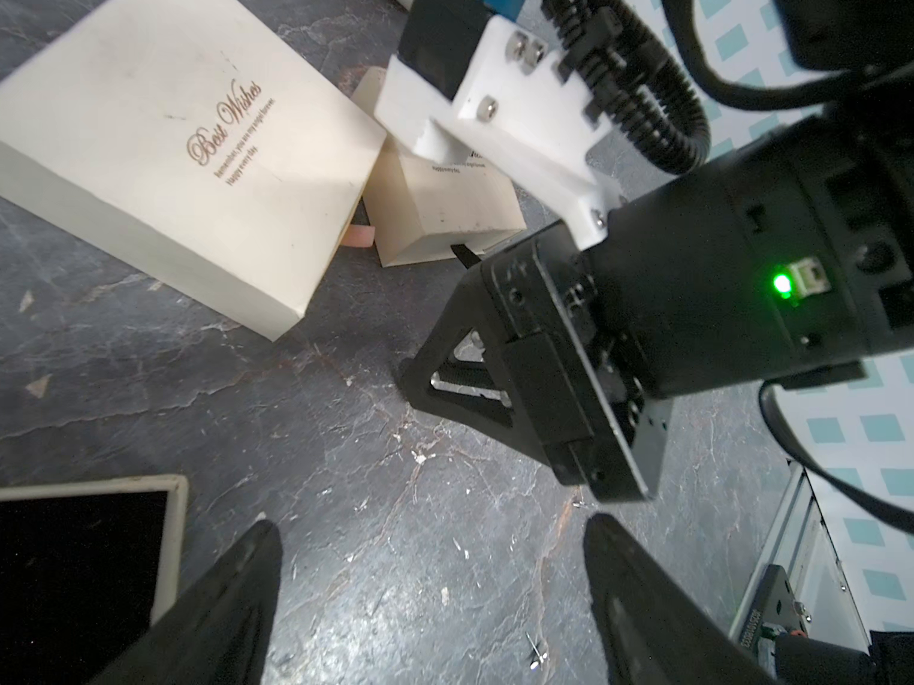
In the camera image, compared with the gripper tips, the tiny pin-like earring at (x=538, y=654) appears lower.
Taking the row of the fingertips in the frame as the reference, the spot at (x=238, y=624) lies below it.
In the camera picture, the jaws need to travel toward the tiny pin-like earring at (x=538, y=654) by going down.
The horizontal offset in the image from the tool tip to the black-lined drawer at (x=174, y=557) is 6.9 cm left.
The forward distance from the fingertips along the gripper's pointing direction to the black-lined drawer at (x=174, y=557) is 0.7 cm.
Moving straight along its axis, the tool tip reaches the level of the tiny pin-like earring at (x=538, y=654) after 4.4 cm.
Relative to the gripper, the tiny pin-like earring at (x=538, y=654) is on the right.
